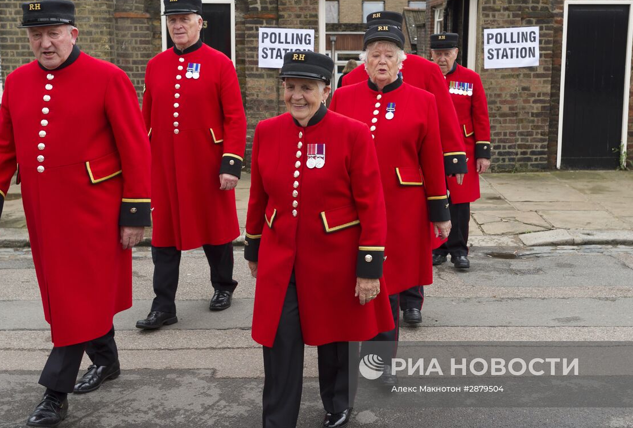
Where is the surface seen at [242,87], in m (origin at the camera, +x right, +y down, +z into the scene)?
(-1.08, -1.85, 12.65)

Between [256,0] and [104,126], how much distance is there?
8087mm

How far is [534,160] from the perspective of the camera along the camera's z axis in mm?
12526

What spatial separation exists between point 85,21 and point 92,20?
11cm

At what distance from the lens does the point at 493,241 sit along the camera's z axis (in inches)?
336

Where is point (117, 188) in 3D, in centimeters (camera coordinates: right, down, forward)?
(-103, -13, 450)

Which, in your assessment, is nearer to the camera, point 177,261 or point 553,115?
point 177,261

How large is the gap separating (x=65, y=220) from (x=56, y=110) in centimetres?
55

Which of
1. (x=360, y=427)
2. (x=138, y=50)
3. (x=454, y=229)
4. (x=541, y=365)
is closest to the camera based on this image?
(x=360, y=427)

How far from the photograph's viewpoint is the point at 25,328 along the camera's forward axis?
6.04 meters

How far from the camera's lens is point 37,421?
4.30 metres

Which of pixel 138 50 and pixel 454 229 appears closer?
pixel 454 229

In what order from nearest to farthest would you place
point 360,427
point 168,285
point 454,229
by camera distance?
point 360,427 → point 168,285 → point 454,229

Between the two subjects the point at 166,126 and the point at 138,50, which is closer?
the point at 166,126

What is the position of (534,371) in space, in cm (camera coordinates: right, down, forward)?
(128, 93, 506)

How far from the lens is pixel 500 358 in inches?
207

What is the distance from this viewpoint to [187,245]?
608 centimetres

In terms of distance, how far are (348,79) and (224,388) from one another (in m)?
2.27

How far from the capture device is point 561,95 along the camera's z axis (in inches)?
490

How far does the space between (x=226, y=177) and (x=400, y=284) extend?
1.72 metres

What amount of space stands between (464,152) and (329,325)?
6.52 ft

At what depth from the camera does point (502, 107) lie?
12320 millimetres

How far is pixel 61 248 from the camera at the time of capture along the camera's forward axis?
14.3ft
